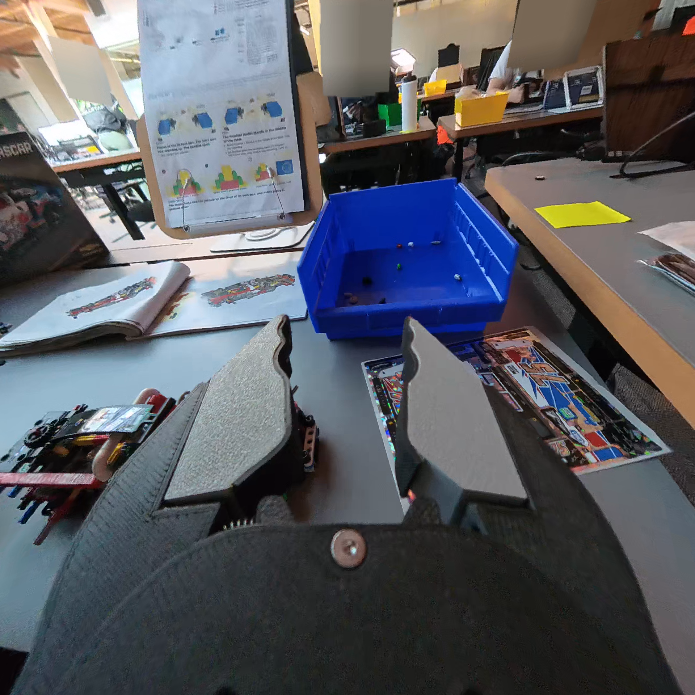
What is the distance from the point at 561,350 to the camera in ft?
0.979

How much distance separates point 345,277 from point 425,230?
176mm

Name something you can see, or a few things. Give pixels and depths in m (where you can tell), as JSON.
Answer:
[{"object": "chassis", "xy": [83, 432], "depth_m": 0.215}, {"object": "blue bin", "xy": [400, 297]}]

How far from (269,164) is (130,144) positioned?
4.276 meters

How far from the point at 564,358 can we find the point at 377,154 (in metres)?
1.642

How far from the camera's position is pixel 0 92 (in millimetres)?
4577

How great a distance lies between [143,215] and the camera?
2.263m

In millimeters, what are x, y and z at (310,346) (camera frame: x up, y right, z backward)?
(1, -46, -361)

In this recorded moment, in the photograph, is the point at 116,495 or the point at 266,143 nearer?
the point at 116,495

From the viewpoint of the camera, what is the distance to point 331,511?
0.214 metres

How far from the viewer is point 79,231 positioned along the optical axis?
72.2 centimetres

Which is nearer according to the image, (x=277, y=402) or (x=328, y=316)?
(x=277, y=402)

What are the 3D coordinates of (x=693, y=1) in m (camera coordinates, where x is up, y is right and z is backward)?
(2.950, 2.953, -2.489)

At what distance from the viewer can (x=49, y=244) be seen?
69.7 cm

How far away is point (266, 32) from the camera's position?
1.698 feet

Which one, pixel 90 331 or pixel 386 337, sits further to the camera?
pixel 90 331

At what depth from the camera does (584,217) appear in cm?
36.6

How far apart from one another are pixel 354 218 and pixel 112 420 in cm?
45.7
